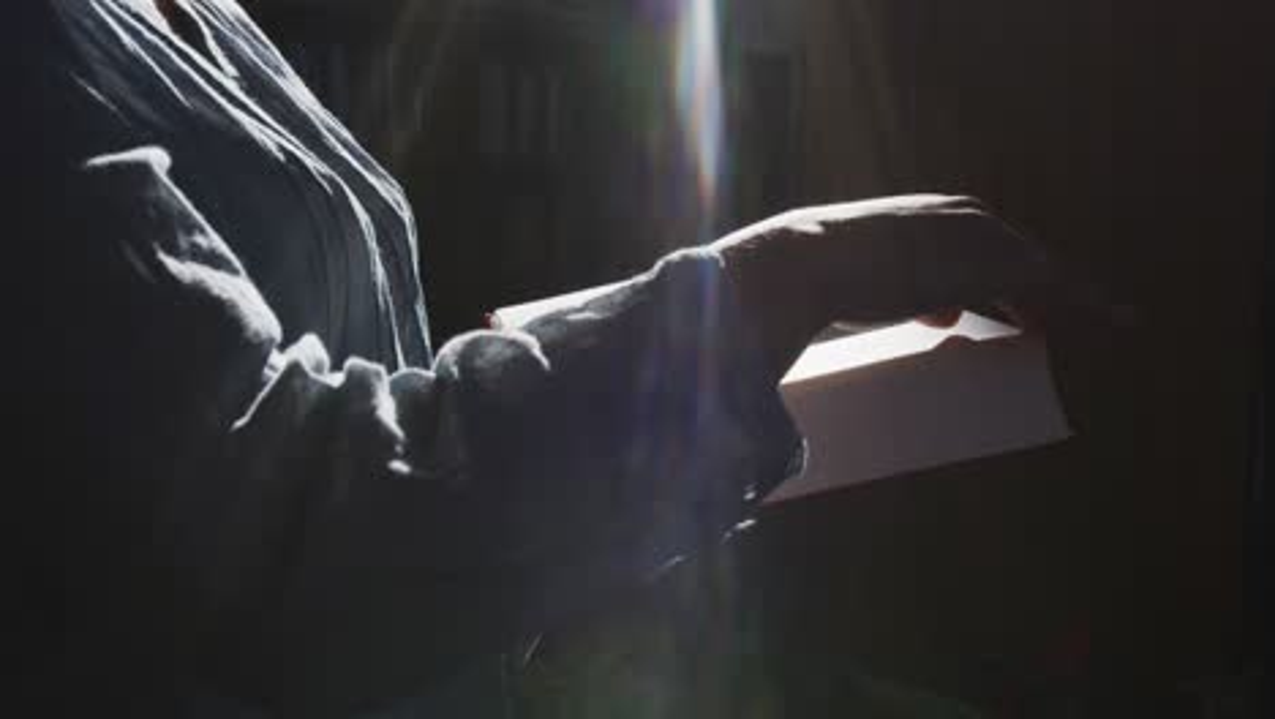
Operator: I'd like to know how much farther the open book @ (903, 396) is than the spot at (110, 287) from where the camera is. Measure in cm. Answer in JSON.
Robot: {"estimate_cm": 20.9}
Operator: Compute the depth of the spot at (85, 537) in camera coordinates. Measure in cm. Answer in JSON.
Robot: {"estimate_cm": 61.9}
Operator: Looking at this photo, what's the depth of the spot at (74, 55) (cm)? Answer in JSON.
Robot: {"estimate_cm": 65.1}
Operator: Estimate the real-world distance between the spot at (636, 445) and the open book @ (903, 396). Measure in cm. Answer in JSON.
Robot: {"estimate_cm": 21.6}
